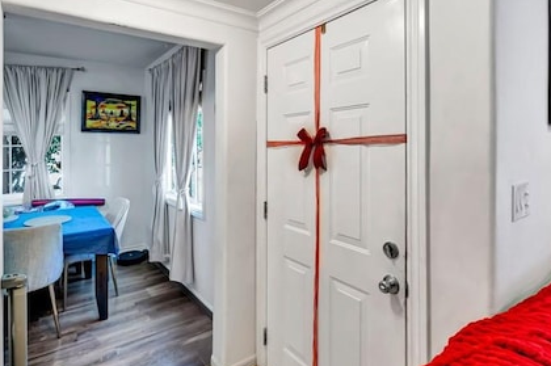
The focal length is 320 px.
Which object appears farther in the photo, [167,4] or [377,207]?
[167,4]

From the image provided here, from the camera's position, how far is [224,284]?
6.58ft

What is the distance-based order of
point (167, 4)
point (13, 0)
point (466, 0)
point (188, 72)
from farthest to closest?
point (188, 72), point (167, 4), point (13, 0), point (466, 0)

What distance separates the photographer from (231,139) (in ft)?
6.47

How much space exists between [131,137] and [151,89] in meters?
0.67

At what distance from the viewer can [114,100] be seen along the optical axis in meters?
3.97

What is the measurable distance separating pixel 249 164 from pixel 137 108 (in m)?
2.79

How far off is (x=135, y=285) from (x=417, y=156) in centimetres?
311

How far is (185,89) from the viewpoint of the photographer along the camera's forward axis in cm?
306

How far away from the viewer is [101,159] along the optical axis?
393 cm

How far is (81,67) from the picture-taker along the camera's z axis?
373cm

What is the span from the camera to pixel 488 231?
1.05m

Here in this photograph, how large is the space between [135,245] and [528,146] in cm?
412

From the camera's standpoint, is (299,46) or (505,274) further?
(299,46)

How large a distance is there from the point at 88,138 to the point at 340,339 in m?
3.70

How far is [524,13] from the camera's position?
3.74ft

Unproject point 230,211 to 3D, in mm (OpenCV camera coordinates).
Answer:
(-288, 177, 1992)

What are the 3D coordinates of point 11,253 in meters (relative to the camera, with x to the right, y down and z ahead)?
(-1.77, 0.47, 2.06)

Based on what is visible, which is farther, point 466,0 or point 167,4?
point 167,4

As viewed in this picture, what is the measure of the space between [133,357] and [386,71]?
2335 millimetres

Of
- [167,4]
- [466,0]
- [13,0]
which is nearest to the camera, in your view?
[466,0]

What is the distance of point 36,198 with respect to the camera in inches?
139

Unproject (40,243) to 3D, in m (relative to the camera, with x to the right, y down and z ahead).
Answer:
(-1.63, 0.41, 2.13)
